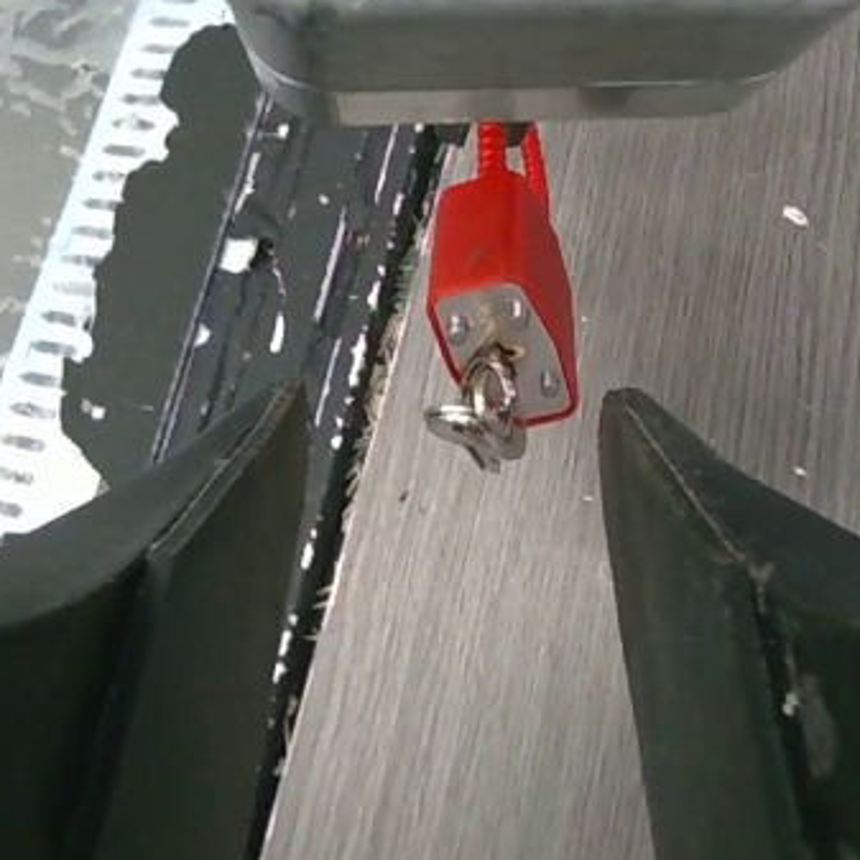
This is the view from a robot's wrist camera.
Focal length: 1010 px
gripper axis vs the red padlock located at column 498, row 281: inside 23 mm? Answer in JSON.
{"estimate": true}

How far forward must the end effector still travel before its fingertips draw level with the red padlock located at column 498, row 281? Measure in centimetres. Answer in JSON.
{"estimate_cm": 1.7}

